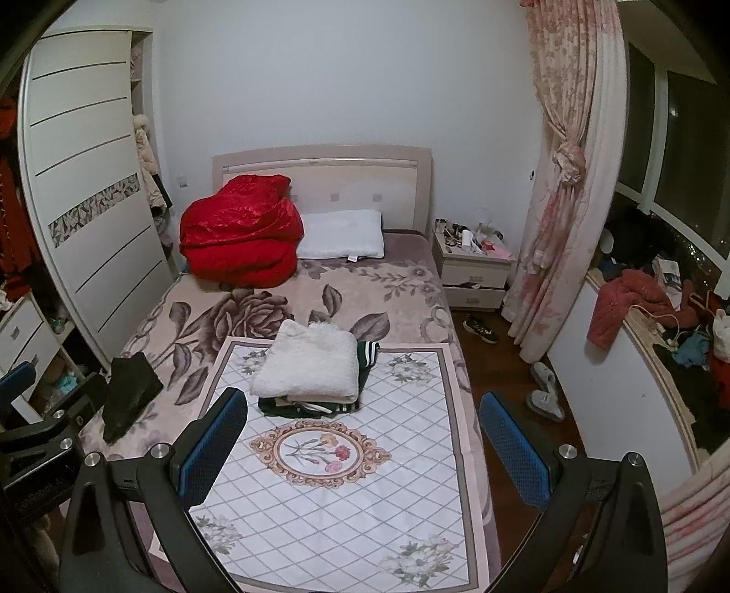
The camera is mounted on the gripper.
What's the as-the-crow-flies distance from the spot at (x=509, y=104) to the spot at (x=209, y=147) (m)? roughly 1.86 m
Which one is deeper in the image, the spot at (x=531, y=413) or the spot at (x=398, y=193)? Farther: the spot at (x=398, y=193)
The spot at (x=563, y=364) — depth (m)? The depth is 1.23 m.
